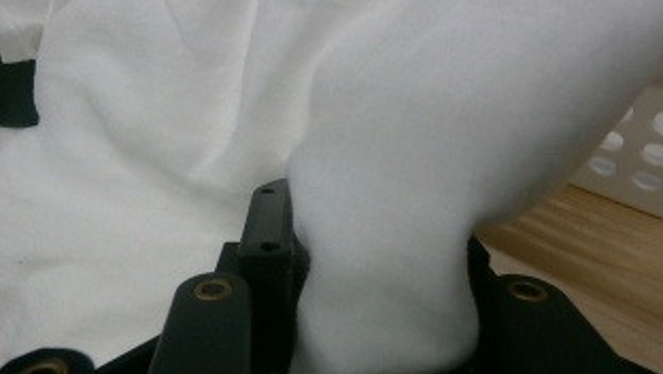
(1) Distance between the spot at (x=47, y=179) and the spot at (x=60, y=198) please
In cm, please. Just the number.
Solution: 1.1
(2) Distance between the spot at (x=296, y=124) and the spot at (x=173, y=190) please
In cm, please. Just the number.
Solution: 4.1
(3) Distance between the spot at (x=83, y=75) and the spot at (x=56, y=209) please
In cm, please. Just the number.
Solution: 4.2
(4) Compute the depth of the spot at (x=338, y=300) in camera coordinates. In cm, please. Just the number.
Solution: 7.2
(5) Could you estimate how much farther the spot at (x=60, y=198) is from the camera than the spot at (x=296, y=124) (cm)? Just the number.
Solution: 2.8
